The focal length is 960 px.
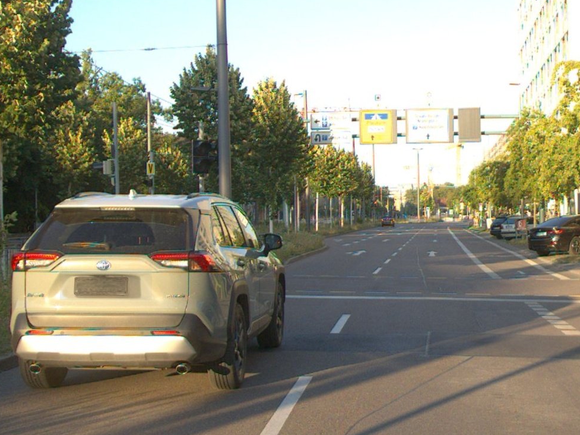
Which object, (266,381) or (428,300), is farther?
(428,300)

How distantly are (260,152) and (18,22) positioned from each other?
1142 inches

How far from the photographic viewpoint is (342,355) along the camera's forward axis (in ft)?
34.2

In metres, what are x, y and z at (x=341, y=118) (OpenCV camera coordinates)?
(3.03, -5.53, 55.94)

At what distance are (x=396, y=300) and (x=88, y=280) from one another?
10.5 metres

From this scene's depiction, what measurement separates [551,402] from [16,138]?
12.0 metres

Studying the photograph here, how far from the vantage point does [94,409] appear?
7720 millimetres

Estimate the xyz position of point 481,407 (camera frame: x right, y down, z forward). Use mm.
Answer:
(1478, 1404, 7307)

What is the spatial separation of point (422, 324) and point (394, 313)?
172 cm

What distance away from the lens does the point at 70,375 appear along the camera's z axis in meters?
7.71

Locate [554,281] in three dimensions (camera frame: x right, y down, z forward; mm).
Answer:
(6433, 1499, 22874)

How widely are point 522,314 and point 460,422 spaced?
8.25m

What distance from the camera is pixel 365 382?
8698 millimetres

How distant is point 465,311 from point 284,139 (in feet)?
93.0

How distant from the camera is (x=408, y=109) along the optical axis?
2186 inches

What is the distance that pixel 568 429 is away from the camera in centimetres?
646

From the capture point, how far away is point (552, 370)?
9.09 metres

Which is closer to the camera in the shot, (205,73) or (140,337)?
(140,337)

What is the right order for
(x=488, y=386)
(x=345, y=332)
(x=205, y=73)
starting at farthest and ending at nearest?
(x=205, y=73) > (x=345, y=332) > (x=488, y=386)

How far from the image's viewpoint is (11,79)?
693 inches

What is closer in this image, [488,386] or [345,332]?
[488,386]

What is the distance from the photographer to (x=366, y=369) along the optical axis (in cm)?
945

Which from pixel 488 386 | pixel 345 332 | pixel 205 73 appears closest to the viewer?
pixel 488 386
